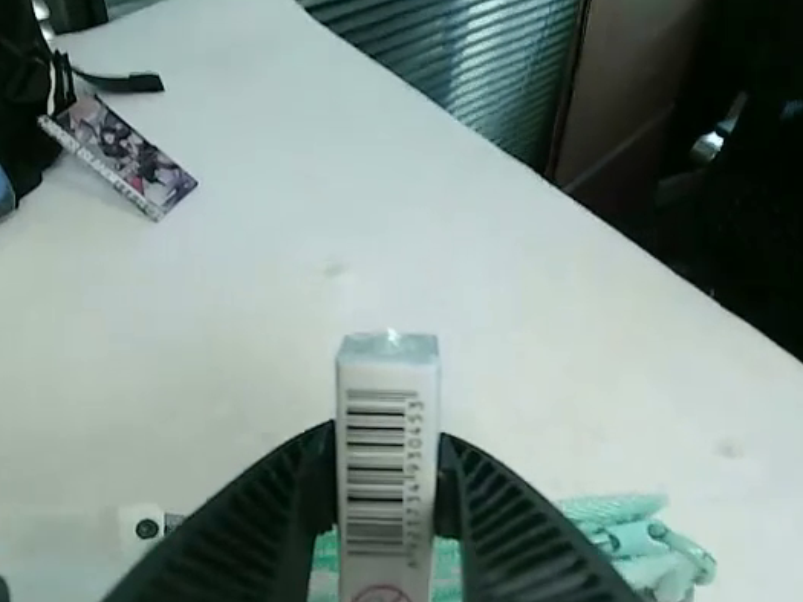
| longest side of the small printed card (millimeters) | 94 |
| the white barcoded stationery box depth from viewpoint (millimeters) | 125 |
